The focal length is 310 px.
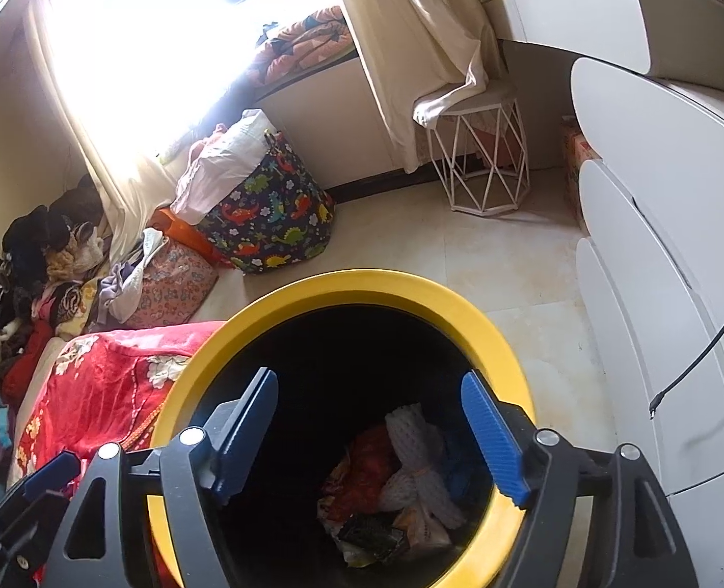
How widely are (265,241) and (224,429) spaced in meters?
1.13

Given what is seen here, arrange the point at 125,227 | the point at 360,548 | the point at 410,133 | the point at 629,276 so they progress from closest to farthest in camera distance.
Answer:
the point at 360,548 → the point at 629,276 → the point at 410,133 → the point at 125,227

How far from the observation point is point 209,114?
1.12 m

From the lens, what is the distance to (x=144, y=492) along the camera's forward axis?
58mm

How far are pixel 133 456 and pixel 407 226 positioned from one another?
3.810 feet

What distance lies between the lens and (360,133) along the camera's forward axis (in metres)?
1.18

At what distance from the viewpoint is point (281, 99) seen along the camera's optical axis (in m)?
1.10

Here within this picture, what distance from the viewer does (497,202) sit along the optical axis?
101.2 centimetres

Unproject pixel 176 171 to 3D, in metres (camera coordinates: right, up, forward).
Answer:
(-1.033, 0.680, 1.417)

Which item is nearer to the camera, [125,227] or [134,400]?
[134,400]

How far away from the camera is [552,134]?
90.4 cm

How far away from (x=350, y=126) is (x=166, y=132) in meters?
1.15

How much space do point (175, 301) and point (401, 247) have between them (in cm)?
104.5

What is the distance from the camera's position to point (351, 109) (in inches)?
43.56

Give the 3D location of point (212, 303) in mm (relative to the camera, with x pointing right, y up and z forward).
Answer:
(-715, -43, 1372)

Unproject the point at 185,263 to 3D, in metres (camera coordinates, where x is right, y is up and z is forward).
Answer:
(-0.865, 0.147, 1.356)

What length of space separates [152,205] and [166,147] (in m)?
0.33

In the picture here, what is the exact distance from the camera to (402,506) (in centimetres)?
27.6

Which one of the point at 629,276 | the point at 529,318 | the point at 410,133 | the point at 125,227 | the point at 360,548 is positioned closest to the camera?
the point at 360,548

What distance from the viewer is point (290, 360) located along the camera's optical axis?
273 millimetres

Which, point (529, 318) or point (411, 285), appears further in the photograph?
point (529, 318)

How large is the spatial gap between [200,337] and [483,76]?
94.4cm

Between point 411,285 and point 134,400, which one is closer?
point 411,285
